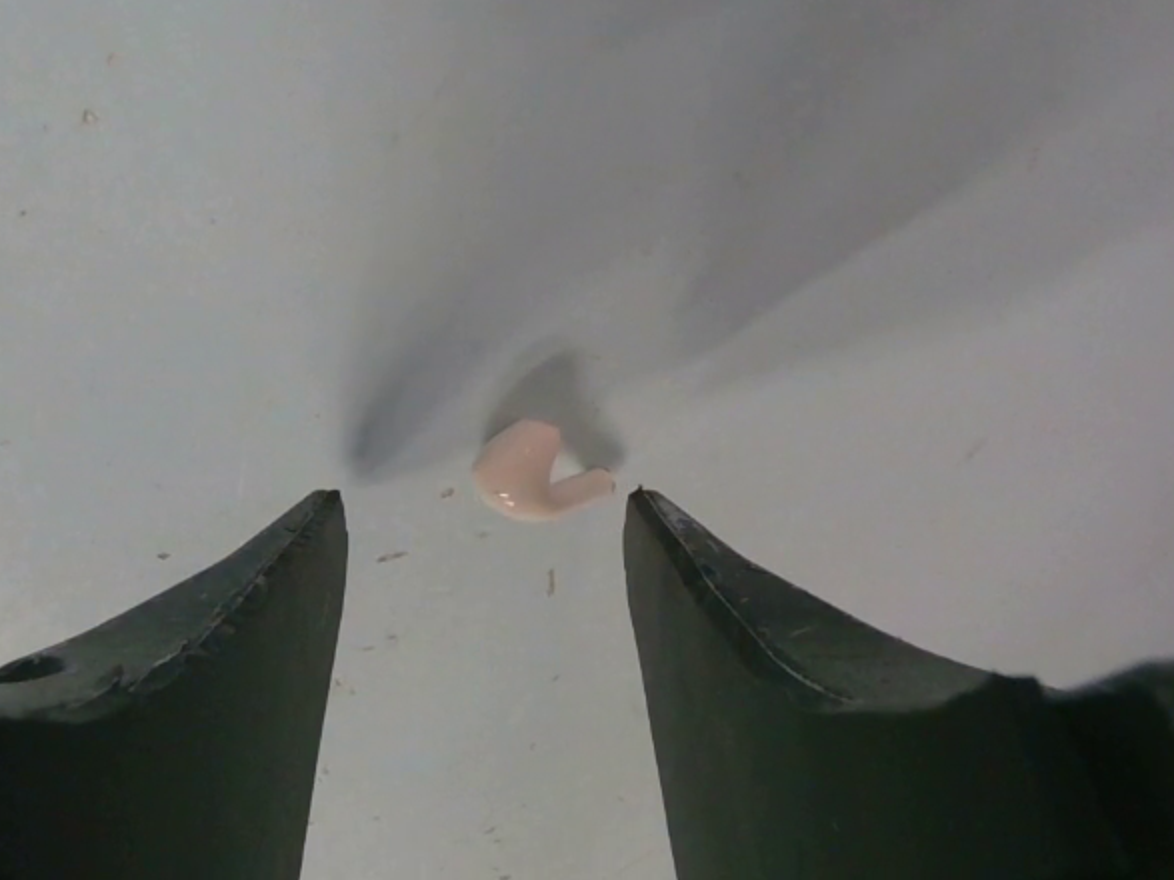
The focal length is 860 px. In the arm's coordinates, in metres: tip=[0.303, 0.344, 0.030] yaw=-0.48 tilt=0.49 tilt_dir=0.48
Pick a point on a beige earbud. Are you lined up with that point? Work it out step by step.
Beige earbud: pixel (525, 495)
Going straight down, the gripper lands at: (461, 463)
Offset right in the image ≈ 0.012 m
Offset up in the image ≈ -0.007 m
Image right, in the arm's axes = (cos(yaw), sin(yaw)) = (cos(-0.48), sin(-0.48)) = (0.887, -0.462)
Image up, in the arm's axes = (-sin(yaw), cos(yaw)) = (0.462, 0.887)
Move = offset right · image right + offset up · image up = 0.012 · (0.887, -0.462) + (-0.007) · (0.462, 0.887) = (0.007, -0.012) m
Goal = tip + move = (0.303, 0.344) + (0.007, -0.012) = (0.310, 0.332) m
Length of the move = √(0.007² + (-0.012)²) = 0.014 m
Lined up (within 0.02 m)? 0.014 < 0.02, so yes
